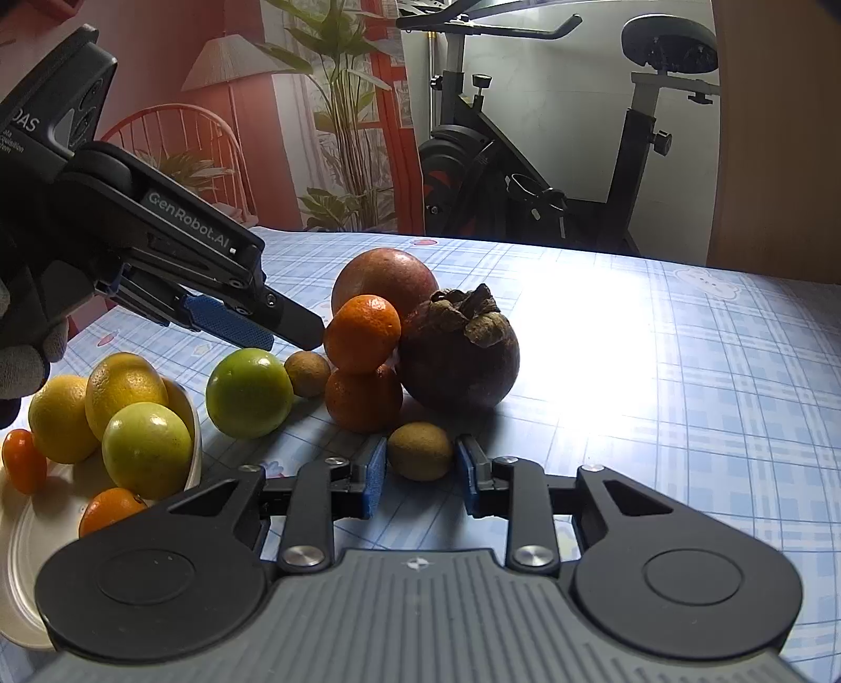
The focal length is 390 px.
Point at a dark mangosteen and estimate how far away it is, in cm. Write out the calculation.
Position in the image: (458, 363)
Edges: (458, 408), (460, 291)
Span in pixels = √((460 − 458)² + (408 − 291)²) = 117 px
Actual span ≈ 5.2 cm
Distance from the camera = focal length × actual span ÷ span in pixels = 390 × 5.2 ÷ 117 = 17.3 cm
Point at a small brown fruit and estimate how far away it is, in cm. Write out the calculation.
Position in the image: (421, 463)
Edges: (420, 422), (420, 481)
Span in pixels = 481 − 422 = 59 px
Actual span ≈ 2.5 cm
Distance from the camera = focal length × actual span ÷ span in pixels = 390 × 2.5 ÷ 59 = 16.5 cm
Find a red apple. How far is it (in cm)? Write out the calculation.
Position in the image: (384, 279)
Edges: (335, 280), (438, 286)
Span in pixels = √((438 − 335)² + (286 − 280)²) = 103 px
Actual span ≈ 6.2 cm
Distance from the camera = focal length × actual span ÷ span in pixels = 390 × 6.2 ÷ 103 = 23.5 cm
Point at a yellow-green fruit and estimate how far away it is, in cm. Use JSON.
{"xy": [147, 452], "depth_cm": 13.8}
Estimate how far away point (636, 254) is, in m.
0.819
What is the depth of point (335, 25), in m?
0.736
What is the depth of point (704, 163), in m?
0.744
